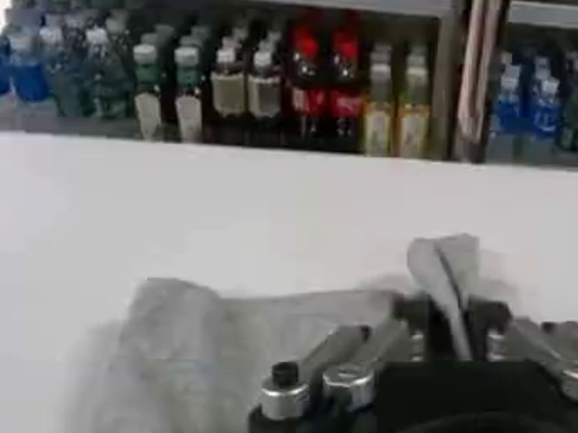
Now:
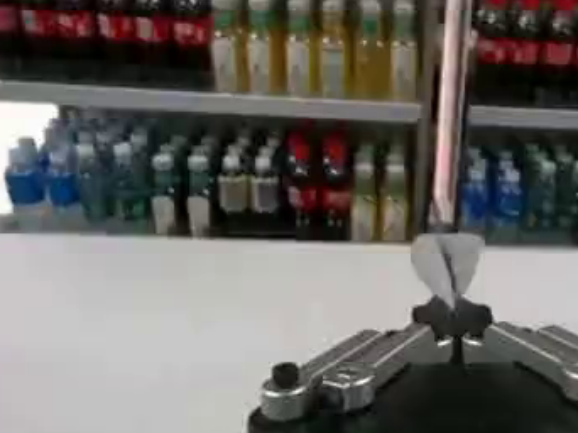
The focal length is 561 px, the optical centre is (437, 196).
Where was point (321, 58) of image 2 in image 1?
out of view
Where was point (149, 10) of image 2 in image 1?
out of view
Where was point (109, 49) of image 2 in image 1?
out of view
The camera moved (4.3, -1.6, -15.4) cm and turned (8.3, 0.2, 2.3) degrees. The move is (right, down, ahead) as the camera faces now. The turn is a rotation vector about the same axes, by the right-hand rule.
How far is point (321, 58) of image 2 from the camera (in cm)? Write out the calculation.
Match in image 1: out of view, so can't triangulate
Depth ≈ 114.3 cm
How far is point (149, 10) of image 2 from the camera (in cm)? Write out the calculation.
Match in image 1: out of view, so can't triangulate
Depth ≈ 108.7 cm
